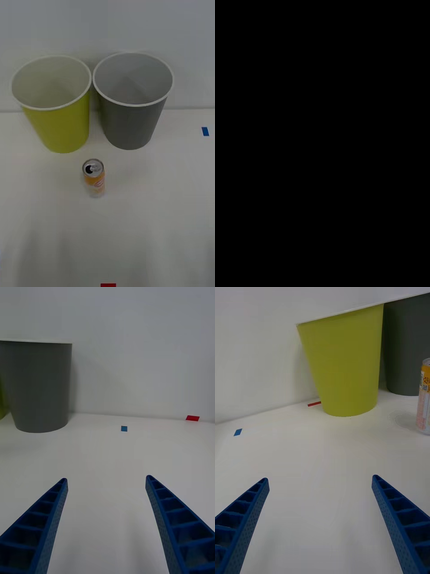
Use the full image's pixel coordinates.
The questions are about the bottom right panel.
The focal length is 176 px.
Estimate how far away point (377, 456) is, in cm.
30.8
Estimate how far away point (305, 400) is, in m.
0.61
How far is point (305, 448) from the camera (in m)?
0.38
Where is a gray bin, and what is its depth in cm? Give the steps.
Location: (408, 346)
Edges: (405, 298), (405, 395)
Apparent span = 395 - 298 = 97 px
Actual span: about 22.6 cm
Distance from the camera = focal length * actual span / apparent span = 176 * 22.6 / 97 = 41.0 cm
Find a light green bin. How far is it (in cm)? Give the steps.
Location: (345, 363)
Edges: (339, 314), (363, 413)
Apparent span = sqrt((363 - 339)^2 + (413 - 314)^2) = 102 px
Actual span: about 23.0 cm
Distance from the camera = focal length * actual span / apparent span = 176 * 23.0 / 102 = 39.7 cm
